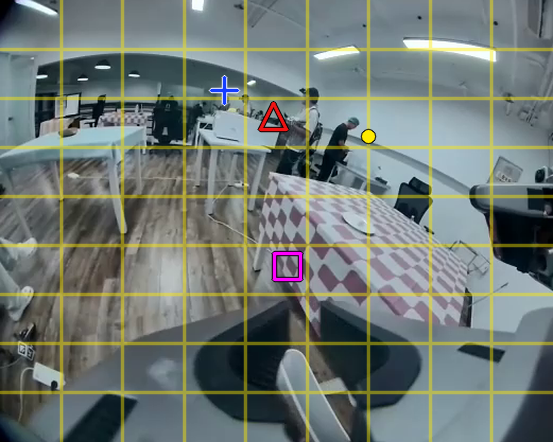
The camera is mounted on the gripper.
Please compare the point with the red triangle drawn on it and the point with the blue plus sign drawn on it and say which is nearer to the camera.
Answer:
the point with the blue plus sign drawn on it
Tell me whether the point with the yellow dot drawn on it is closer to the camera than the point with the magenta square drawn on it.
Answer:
no
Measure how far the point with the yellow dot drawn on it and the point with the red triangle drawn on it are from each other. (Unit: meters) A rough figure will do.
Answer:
3.6 m
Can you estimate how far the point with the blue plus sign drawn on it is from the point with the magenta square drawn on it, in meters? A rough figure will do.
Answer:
5.6 m
